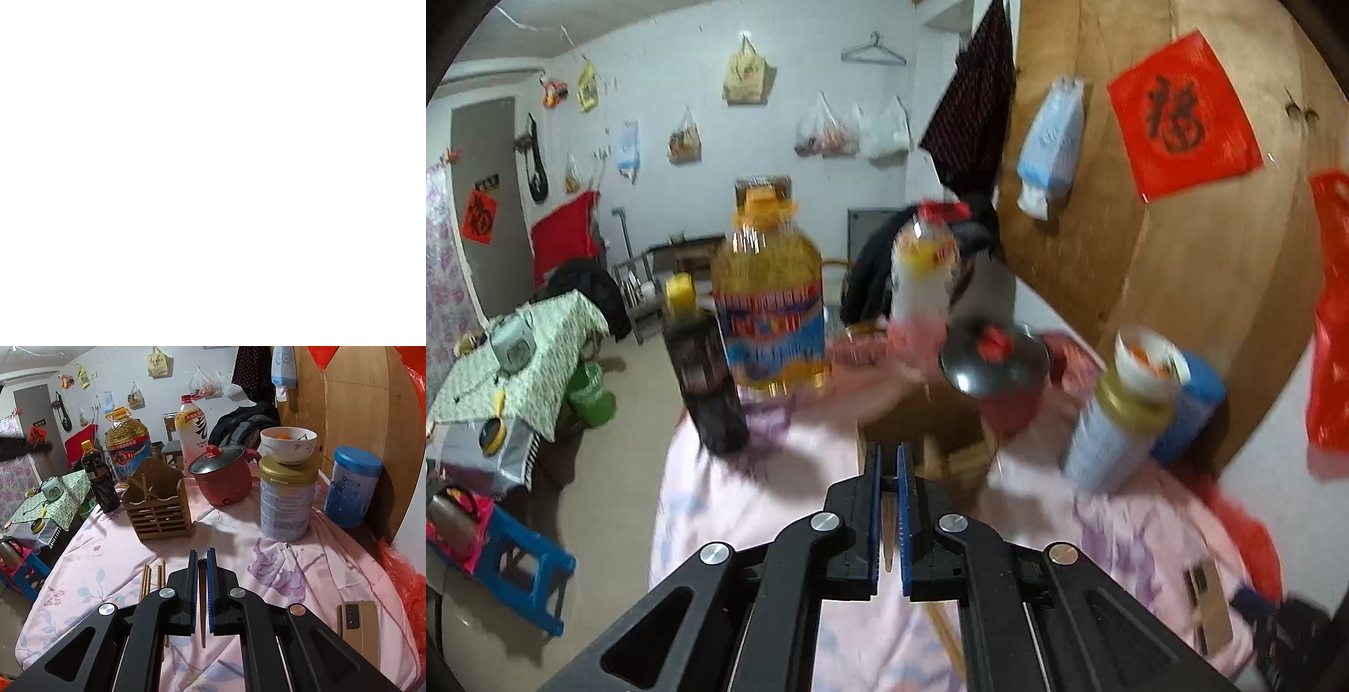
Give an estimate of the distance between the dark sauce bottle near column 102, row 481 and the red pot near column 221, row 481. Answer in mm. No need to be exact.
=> Best guess: 408 millimetres.
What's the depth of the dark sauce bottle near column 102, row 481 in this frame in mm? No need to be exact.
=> Roughly 573 millimetres from the viewpoint.
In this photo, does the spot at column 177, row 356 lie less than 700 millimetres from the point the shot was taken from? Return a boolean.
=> false
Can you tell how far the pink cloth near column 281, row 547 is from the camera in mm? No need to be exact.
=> Roughly 421 millimetres.
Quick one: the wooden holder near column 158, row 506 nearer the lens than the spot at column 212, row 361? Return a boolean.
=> true
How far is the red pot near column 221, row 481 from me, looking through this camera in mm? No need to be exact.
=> 487 millimetres or so.
